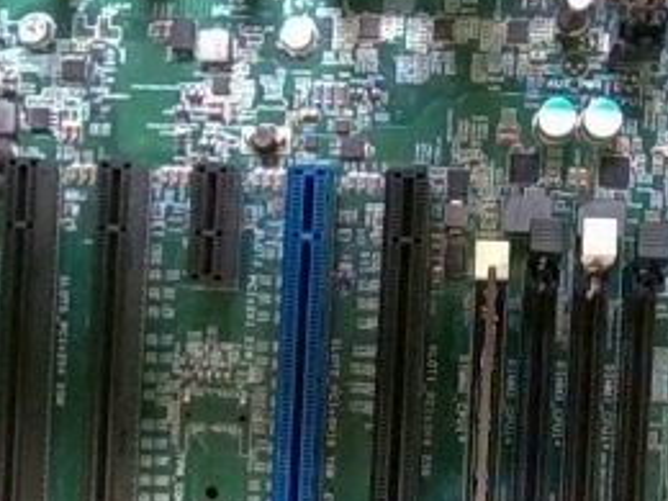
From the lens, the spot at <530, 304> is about 20.6 centimetres away.
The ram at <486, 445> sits 20.7 centimetres from the camera.
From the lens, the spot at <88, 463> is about 21.4 centimetres away.
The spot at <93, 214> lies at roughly 22.7 centimetres from the camera.
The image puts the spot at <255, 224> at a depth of 22.2 centimetres.
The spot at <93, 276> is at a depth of 21.6 centimetres.
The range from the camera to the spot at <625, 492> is 20.1 centimetres.
